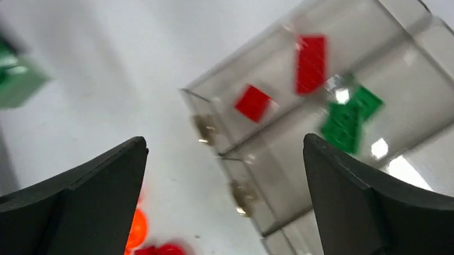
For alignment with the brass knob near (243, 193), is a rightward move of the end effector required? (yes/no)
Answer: Yes.
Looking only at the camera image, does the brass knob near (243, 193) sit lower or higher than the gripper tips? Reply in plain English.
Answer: In the camera image, the brass knob near (243, 193) appears lower than the gripper tips.
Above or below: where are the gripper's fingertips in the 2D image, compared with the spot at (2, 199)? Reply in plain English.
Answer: In the 2D image, the gripper's fingertips are above the spot at (2, 199).
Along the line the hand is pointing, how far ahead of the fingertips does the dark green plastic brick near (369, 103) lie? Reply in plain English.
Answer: It's 11.2 cm.
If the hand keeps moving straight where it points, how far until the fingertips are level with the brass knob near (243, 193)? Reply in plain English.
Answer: 4.1 cm in the pointing direction.
